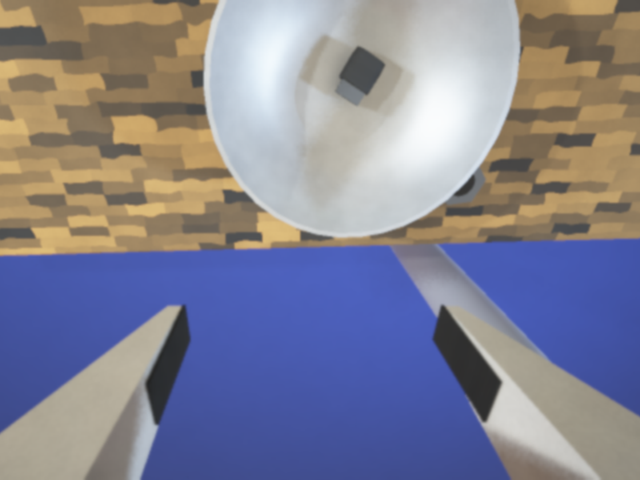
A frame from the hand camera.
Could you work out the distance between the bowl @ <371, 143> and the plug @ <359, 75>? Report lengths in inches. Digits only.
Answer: 2
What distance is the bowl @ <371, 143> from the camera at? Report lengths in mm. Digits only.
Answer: 244
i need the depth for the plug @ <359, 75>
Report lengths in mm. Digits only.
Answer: 209
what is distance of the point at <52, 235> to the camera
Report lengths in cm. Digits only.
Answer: 25
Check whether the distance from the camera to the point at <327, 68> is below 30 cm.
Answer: Yes
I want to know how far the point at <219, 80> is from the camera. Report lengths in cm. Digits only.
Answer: 18
